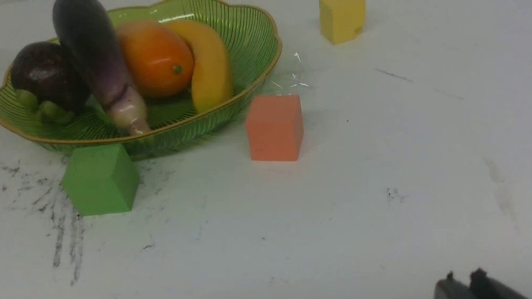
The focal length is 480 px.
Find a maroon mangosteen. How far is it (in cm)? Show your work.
Position in the image: (46, 74)
Edges: (24, 47), (68, 118)
Size in the image = √((68 - 24)² + (118 - 47)²) = 84 px
Actual size ≈ 6.7 cm
Distance = focal length · actual size / size in the image = 480 · 6.7 / 84 = 38.3 cm
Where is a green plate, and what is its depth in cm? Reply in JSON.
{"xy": [251, 41], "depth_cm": 45.9}
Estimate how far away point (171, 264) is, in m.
0.300
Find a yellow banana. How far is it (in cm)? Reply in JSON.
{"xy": [210, 66], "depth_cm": 40.2}
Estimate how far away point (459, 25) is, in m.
0.486
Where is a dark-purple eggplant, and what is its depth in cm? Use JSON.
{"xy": [93, 58], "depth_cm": 36.2}
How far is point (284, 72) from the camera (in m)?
0.459
